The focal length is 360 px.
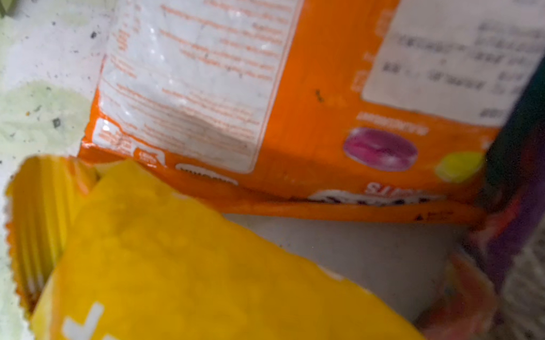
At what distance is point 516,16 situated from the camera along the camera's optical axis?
8.4 centimetres

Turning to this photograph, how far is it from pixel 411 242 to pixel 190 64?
10.6 centimetres

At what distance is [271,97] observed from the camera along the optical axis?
95 mm

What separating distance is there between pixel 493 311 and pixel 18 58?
0.162 metres

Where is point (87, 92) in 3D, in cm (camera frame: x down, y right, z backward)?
(-2.7, -6.9, -12.2)

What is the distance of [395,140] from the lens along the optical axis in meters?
0.100

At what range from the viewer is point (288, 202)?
0.121 metres

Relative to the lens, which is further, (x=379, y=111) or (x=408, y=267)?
(x=408, y=267)

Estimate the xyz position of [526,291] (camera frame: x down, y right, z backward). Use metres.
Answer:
(0.026, 0.055, -0.096)

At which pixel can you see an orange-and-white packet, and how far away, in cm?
(266, 20), 8.6 cm

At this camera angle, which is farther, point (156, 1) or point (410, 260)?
point (410, 260)

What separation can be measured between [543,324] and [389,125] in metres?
0.051

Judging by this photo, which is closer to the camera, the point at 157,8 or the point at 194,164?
the point at 157,8

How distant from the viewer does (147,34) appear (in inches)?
3.72

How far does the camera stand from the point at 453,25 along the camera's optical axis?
8.5 centimetres

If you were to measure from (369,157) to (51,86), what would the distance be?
11.0cm

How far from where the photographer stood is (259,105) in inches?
3.80

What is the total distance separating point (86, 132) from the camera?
0.389 feet
